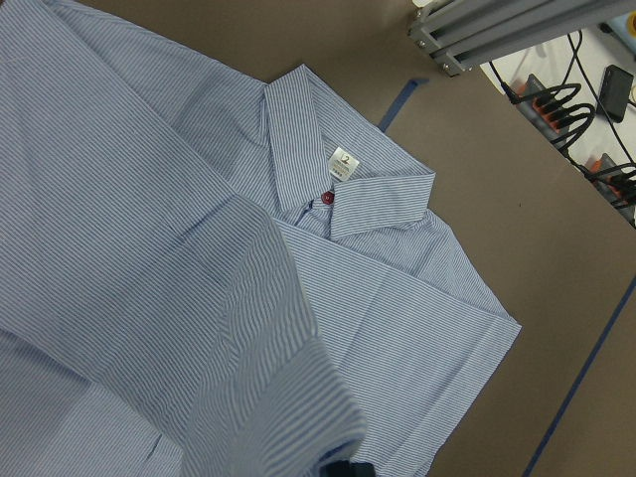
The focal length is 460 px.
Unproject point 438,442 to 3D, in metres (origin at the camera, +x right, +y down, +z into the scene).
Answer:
(0.127, 0.214, 0.490)

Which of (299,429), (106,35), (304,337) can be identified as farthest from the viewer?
(106,35)

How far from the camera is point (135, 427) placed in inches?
15.30

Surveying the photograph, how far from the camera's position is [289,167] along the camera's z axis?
1.346 feet

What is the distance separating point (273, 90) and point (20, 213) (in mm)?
219

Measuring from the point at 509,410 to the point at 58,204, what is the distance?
512mm

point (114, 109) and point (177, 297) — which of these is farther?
point (177, 297)

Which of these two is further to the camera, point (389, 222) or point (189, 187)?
point (389, 222)

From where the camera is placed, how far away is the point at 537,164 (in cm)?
51.3

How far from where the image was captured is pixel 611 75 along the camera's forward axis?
660 millimetres

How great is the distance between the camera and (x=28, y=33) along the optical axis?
333 mm

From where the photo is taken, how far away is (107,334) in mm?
373

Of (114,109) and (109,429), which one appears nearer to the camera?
(114,109)

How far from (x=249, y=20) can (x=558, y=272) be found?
43.4cm

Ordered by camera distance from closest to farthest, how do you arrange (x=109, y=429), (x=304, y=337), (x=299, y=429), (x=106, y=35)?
(x=299, y=429)
(x=304, y=337)
(x=106, y=35)
(x=109, y=429)

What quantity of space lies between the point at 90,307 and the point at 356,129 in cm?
27.4

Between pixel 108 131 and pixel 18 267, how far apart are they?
123 mm

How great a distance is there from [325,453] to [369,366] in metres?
0.308

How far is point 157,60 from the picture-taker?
36.6 centimetres

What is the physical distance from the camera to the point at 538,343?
542 millimetres

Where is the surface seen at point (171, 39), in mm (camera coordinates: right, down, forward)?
(-118, -162, 369)

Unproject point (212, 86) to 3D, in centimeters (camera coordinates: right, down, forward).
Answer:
(-8.8, -12.8, 38.2)

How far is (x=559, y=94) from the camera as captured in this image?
0.612m
